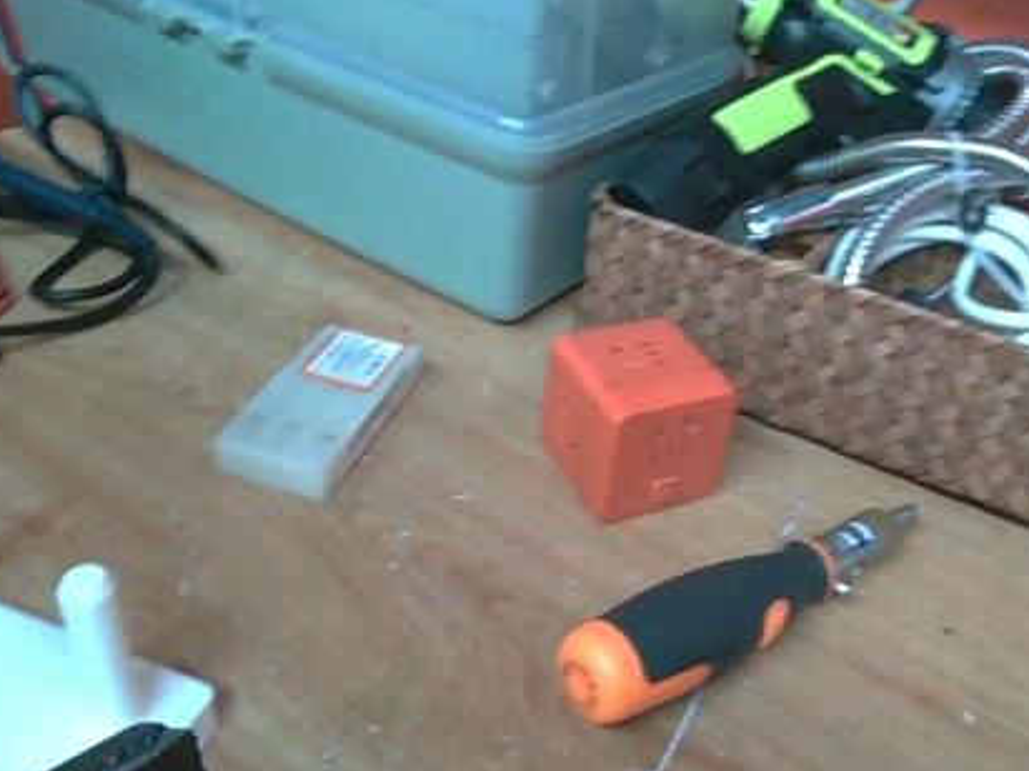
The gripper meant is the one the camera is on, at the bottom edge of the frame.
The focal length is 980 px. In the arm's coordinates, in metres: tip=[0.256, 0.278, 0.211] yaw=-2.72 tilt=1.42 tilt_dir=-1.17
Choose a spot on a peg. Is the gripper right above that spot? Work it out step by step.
Peg: pixel (88, 622)
Where the gripper would land: below the picture
Error right in the picture ≈ -0.132 m
Error up in the picture ≈ 0.115 m
Picture right, in the arm's axes = (cos(yaw), sin(yaw)) = (cos(-2.72), sin(-2.72)) = (-0.912, -0.409)
Picture up, in the arm's axes = (-sin(yaw), cos(yaw)) = (0.409, -0.912)
Move = error right · picture right + error up · picture up = -0.132 · (-0.912, -0.409) + 0.115 · (0.409, -0.912) = (0.167, -0.051) m
Goal = tip + move = (0.256, 0.278) + (0.167, -0.051) = (0.423, 0.227) m
Length of the move = √(0.167² + (-0.051)²) = 0.175 m
Lined up (within 0.02 m)? 0.175 ≥ 0.02, so no
